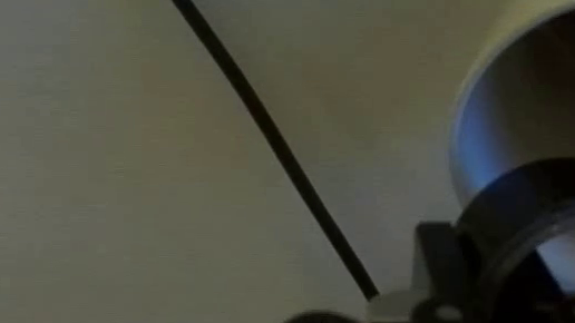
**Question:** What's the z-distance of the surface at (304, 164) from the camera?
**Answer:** The camera is 34.8 cm from the surface at (304, 164).

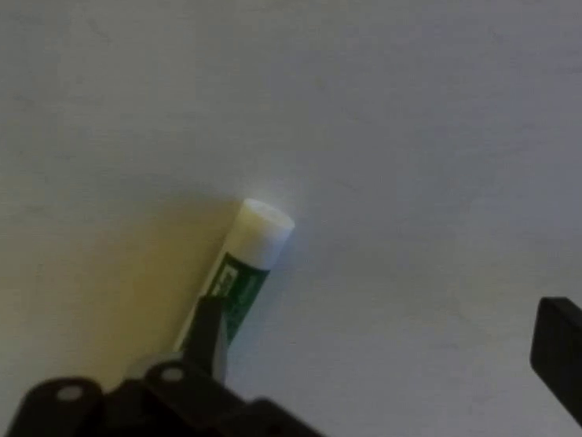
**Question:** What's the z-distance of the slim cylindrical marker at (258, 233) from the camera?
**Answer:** The camera is 18.3 cm from the slim cylindrical marker at (258, 233).

